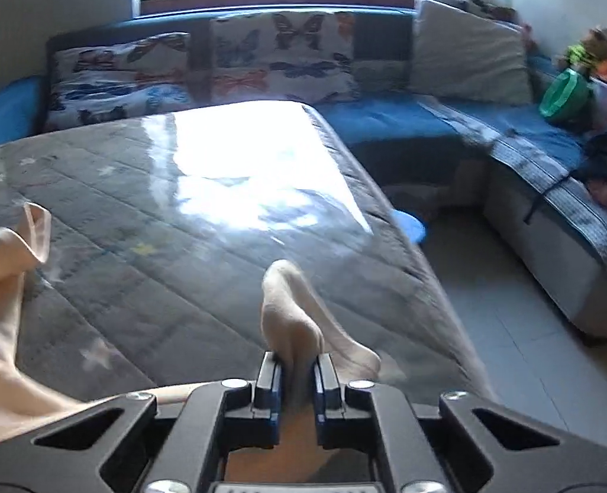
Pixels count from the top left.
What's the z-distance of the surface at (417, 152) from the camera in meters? Approx. 1.448 meters.
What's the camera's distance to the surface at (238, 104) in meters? Approx. 0.605 meters.
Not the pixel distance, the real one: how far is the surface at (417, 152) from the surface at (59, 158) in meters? Approx. 1.213 meters.
